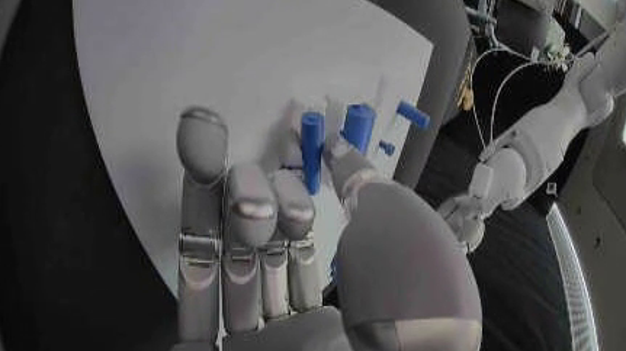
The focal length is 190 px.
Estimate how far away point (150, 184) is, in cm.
8.0
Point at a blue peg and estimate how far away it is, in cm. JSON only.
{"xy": [311, 141], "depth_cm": 13.0}
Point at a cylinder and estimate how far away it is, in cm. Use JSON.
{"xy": [360, 121], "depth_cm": 14.2}
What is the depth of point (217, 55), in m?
0.079
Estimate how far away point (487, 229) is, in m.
1.263
